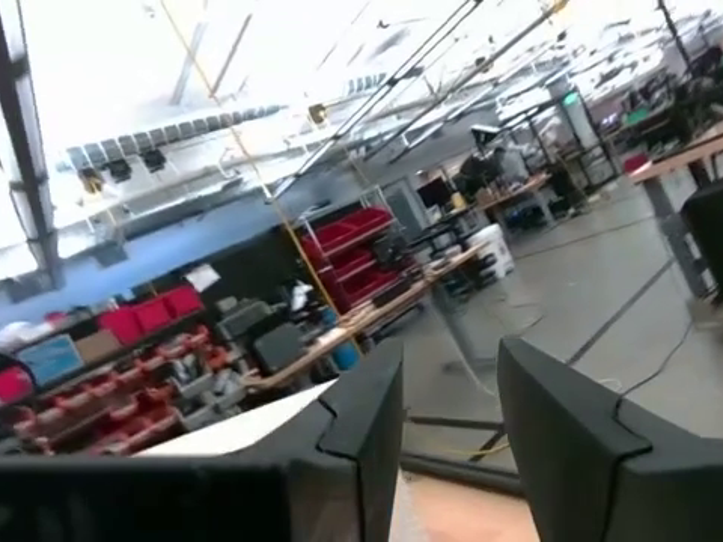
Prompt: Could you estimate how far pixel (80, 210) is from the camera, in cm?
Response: Looks like 448.5 centimetres.

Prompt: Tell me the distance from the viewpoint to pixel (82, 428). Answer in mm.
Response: Depth: 2189 millimetres.

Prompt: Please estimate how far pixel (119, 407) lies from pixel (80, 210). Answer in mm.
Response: Approximately 2885 millimetres.

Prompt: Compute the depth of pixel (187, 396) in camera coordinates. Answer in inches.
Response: Somewhere near 90.2 inches.

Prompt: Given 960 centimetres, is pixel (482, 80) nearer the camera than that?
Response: Yep

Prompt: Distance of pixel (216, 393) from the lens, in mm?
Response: Somewhere near 2354 millimetres.

